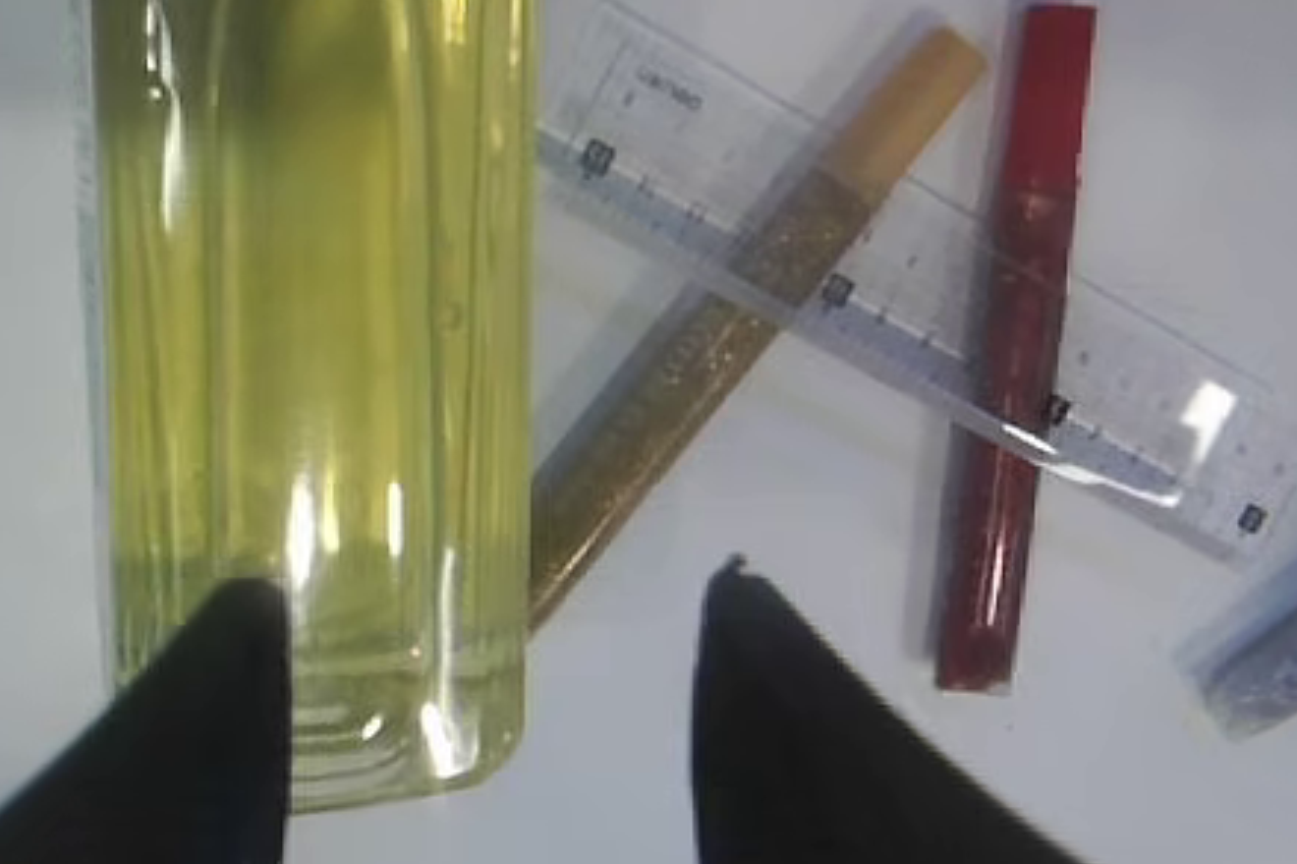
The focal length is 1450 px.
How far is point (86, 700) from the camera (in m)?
0.25
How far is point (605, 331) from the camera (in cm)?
25.9
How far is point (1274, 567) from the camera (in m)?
0.30
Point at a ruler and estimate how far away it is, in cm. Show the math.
Position in the image: (667, 148)
Endpoints: (849, 361), (945, 199)
Size in pixels = √((945 - 849)² + (361 - 199)²) = 188 px
Actual size ≈ 3.5 cm
Distance = focal length × actual size / size in pixels = 1450 × 3.5 / 188 = 27.0 cm
